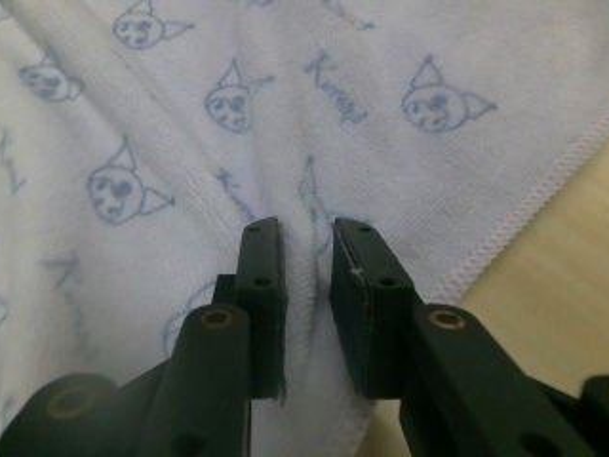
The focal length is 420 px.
Input: Let me know the depth of the surface at (35, 218). Give it in inches. Digits only.
Output: 5
Input: Which is at less depth: the surface at (73, 44) or the surface at (392, 248)?
Output: surface at (392, 248)
Input: When you look at this photo, can you tell me which of the two, the surface at (107, 157) or the surface at (391, 221), is positioned farther away from the camera that took it?
Output: surface at (107, 157)
Input: What is the distance between the camera and the surface at (396, 282) (inches)? Digits only.
Output: 3
Input: Estimate the camera's range to the surface at (12, 408). Give it in inches. Digits only.
Output: 4
Input: I need the actual distance from the surface at (73, 44) to the surface at (396, 282), not the on-screen one. Give it in inches. Digits only.
Output: 7
